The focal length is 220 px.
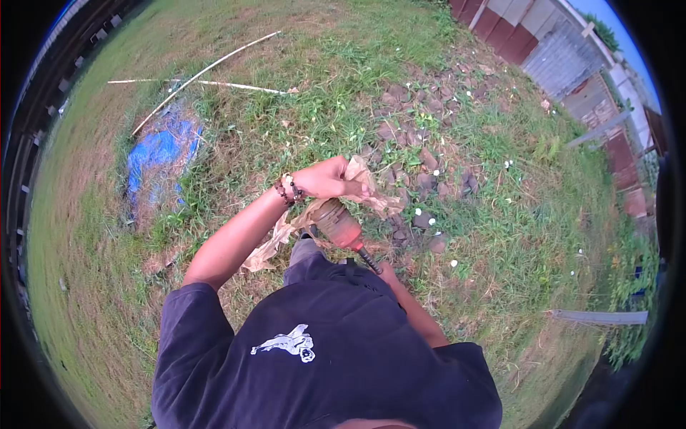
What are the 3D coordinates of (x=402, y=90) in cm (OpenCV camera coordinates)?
(55.7, -99.9, 163.0)

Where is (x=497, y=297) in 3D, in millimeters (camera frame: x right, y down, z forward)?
(1180, 661, 1196)

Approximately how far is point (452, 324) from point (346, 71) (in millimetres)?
2050

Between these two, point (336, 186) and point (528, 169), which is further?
point (528, 169)

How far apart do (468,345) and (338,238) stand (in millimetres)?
343

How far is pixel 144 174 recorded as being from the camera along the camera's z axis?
1.29m

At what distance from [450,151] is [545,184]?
3.782 feet

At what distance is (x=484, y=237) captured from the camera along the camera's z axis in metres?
1.37

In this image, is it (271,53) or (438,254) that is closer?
(438,254)

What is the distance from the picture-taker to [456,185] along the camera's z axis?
151.5 centimetres

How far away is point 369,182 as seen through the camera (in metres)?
0.37

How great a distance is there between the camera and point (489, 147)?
4.971 feet

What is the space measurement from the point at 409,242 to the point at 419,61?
67.42 inches

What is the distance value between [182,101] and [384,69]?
176.3 centimetres

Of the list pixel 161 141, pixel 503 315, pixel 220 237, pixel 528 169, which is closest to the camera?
pixel 220 237

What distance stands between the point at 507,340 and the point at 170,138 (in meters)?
3.22

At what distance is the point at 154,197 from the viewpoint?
4.146 ft

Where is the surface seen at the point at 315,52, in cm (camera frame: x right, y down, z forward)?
(-18.4, -135.9, 157.3)

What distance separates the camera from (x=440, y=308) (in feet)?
4.08

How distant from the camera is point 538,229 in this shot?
1329mm

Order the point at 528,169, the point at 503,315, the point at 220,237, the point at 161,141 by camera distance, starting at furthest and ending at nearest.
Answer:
the point at 528,169
the point at 161,141
the point at 503,315
the point at 220,237

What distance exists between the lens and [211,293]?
0.858 ft

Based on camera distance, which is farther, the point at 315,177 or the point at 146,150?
the point at 146,150
